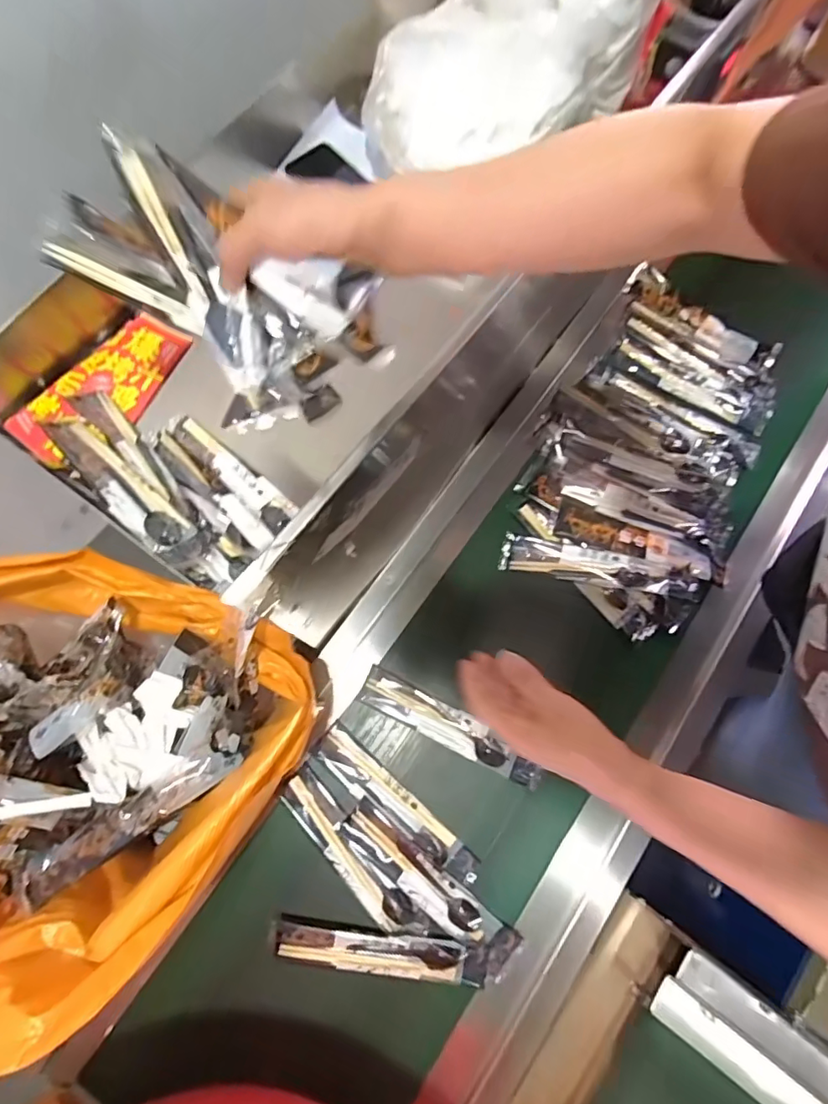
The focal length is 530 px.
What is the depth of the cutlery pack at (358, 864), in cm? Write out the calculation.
Edges: (299, 768), (429, 935)
True span ≈ 24.3 cm
Span in the image = √((429 - 299)² + (935 - 768)²) = 212 px
Distance from the camera = focal length · true span / span in the image = 530 · 24.3 / 212 = 60.8 cm
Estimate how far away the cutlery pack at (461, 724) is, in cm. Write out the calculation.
Edges: (366, 680), (540, 777)
True span ≈ 24.4 cm
Span in the image = √((540 - 366)² + (777 - 680)²) = 199 px
Distance from the camera = focal length · true span / span in the image = 530 · 24.4 / 199 = 65.0 cm
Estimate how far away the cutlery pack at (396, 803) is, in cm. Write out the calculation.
Edges: (324, 737), (475, 879)
True span ≈ 24.5 cm
Span in the image = √((475 - 324)² + (879 - 737)²) = 207 px
Distance from the camera = focal length · true span / span in the image = 530 · 24.5 / 207 = 62.7 cm
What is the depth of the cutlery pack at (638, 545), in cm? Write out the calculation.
Edges: (557, 514), (723, 572)
True span ≈ 23.1 cm
Span in the image = √((723 - 557)² + (572 - 514)²) = 176 px
Distance from the camera = focal length · true span / span in the image = 530 · 23.1 / 176 = 69.6 cm
